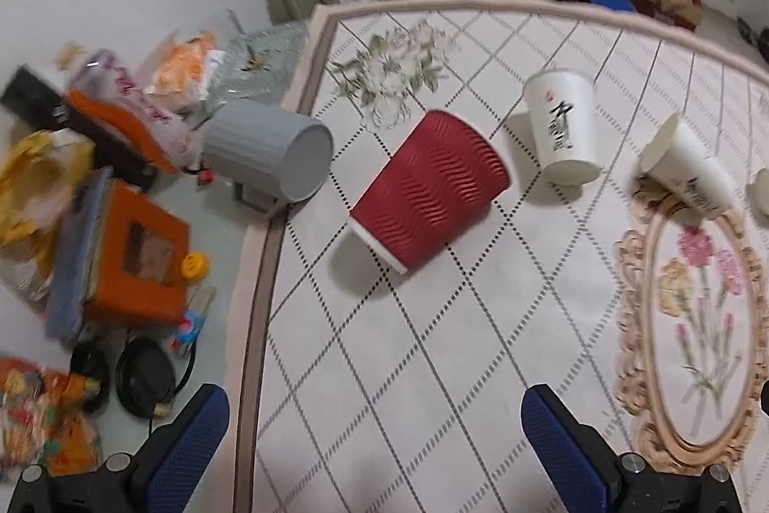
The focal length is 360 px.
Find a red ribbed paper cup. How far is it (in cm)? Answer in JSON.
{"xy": [432, 190], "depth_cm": 23.1}
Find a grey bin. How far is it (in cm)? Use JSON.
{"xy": [272, 152], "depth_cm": 26.2}
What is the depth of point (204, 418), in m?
0.098
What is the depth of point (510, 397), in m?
0.245
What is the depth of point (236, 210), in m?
0.350
